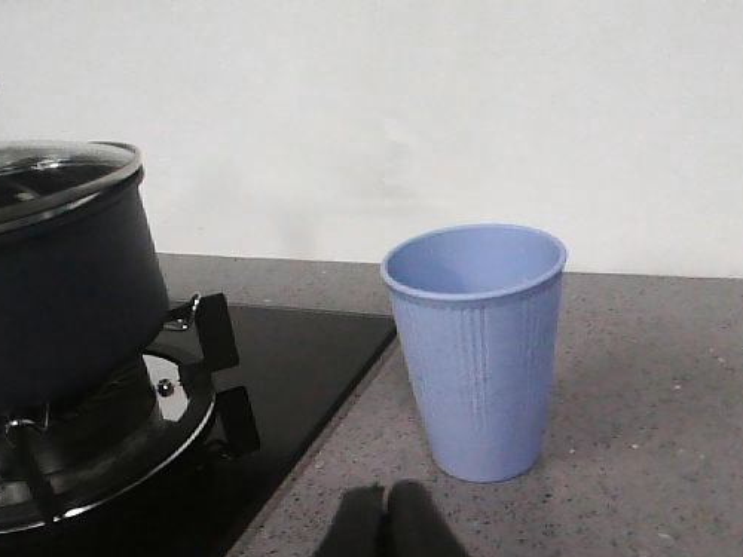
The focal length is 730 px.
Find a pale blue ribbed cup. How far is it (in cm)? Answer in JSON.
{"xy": [459, 311], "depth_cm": 28.8}
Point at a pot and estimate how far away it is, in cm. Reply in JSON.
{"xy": [39, 293], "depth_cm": 31.9}
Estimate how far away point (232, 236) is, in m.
0.666
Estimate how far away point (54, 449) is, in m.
0.366
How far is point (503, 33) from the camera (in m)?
0.504
